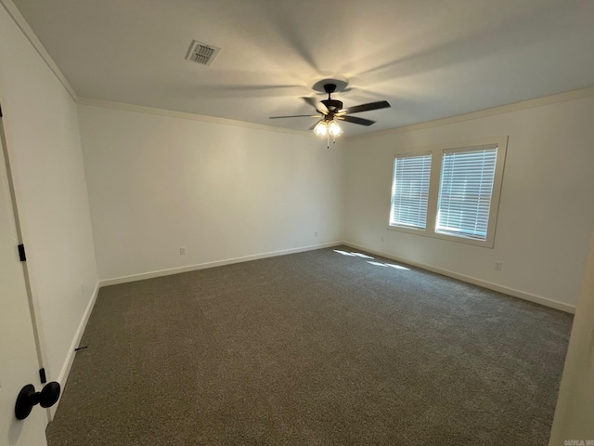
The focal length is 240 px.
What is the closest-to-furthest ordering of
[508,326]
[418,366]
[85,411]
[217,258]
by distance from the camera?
[85,411], [418,366], [508,326], [217,258]

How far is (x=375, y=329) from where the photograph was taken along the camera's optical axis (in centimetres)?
257

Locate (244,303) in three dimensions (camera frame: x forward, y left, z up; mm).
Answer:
(3098, 667, -1022)

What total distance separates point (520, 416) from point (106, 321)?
3.75 m

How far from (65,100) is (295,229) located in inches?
155

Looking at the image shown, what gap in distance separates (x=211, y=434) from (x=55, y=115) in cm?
296

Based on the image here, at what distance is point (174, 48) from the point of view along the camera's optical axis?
203cm

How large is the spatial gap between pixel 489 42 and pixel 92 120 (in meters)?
4.44

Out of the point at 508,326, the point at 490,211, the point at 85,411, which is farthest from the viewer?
the point at 490,211

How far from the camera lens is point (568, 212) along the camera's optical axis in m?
2.89

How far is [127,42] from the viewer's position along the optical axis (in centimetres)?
195

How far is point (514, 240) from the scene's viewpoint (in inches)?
131

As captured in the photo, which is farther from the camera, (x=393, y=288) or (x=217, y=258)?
(x=217, y=258)

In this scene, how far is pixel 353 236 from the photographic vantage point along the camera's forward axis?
19.1 ft

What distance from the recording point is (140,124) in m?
3.55

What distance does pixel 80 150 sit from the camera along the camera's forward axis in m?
3.13

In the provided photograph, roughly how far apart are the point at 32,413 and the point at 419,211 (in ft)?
16.0

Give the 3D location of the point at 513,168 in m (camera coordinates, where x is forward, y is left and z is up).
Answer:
(3.28, -2.92, 0.73)

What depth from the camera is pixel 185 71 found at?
2.41m

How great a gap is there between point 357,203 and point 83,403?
516 cm

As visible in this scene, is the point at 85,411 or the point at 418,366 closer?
the point at 85,411

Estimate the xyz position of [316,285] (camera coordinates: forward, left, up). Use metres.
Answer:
(3.64, -0.30, -0.94)
